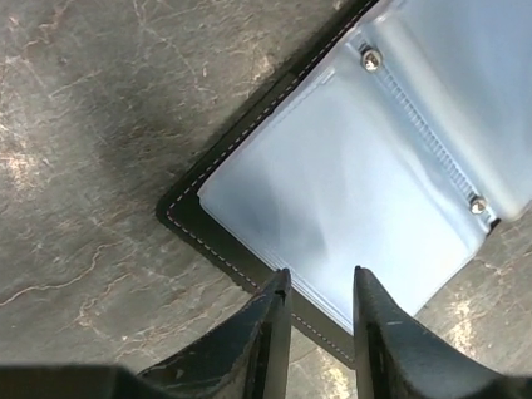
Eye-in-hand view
Operator: which way sideways does the card holder seen at [413, 136] need to go in the picture to line up with the gripper?
Robot: Left
Operator: fingertips short of the card holder seen at [413, 136] after moving the gripper 3.3 cm forward? Answer yes or no.
Robot: Yes
